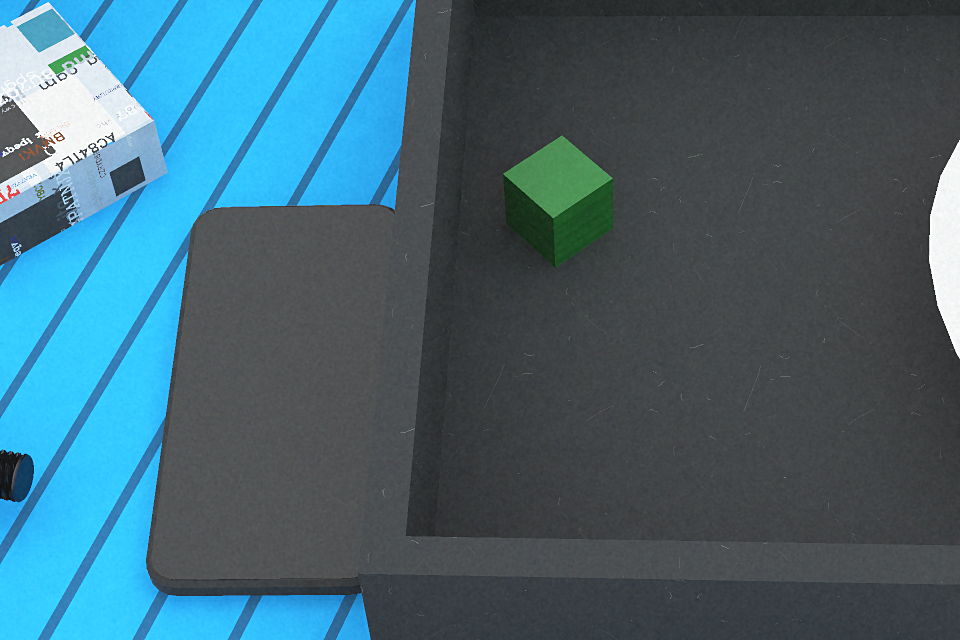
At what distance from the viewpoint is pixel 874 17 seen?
0.796 m

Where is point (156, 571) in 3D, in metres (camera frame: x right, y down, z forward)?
(-0.101, 0.078, 0.659)

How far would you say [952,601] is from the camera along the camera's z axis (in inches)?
22.54

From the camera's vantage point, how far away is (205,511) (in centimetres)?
67.2

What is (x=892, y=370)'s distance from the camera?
69.7 cm

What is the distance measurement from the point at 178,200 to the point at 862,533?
0.273 meters

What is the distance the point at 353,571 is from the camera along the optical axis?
655 millimetres

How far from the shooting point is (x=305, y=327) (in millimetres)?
714

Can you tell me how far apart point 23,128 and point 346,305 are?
135 millimetres

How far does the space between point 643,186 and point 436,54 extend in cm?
9.9

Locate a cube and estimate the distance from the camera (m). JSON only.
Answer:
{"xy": [558, 201], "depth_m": 0.714}

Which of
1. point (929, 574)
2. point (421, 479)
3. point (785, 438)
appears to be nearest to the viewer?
point (929, 574)

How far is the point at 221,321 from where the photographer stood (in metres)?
0.718

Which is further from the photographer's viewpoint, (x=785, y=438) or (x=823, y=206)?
(x=823, y=206)

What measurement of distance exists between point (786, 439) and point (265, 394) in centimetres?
17.1

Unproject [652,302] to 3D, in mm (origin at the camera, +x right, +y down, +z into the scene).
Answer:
(59, -6, 719)

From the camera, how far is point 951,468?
0.673 metres

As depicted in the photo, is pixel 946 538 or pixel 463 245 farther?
pixel 463 245
